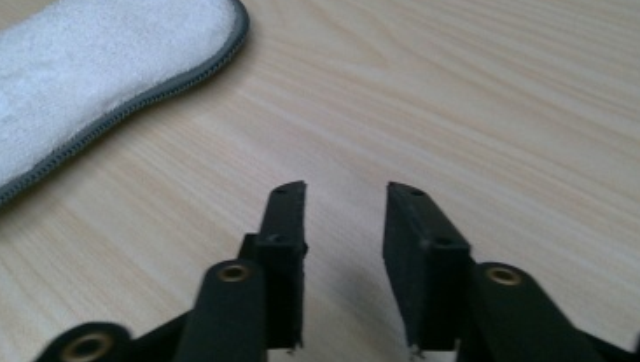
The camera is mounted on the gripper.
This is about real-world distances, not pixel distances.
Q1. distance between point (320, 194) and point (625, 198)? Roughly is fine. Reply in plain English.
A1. ~0.11 m

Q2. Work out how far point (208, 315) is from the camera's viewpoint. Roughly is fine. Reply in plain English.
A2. 0.06 m, roughly.

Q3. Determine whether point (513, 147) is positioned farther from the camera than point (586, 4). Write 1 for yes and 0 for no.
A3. 0

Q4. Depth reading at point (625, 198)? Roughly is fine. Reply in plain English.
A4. 0.14 m from the camera.

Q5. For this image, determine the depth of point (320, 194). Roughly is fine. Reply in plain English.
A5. Somewhere near 0.14 m.

